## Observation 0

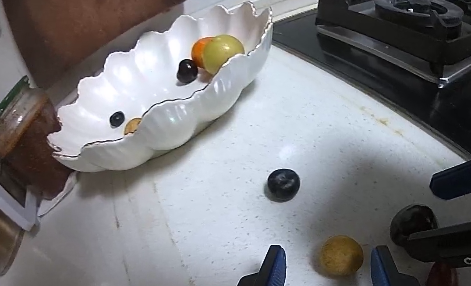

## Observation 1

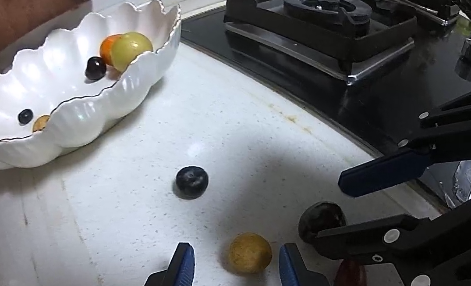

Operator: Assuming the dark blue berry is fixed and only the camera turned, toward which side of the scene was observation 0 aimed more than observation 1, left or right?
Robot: left
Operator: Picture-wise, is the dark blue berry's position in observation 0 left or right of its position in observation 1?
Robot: right
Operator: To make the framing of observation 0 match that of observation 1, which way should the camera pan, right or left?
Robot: right
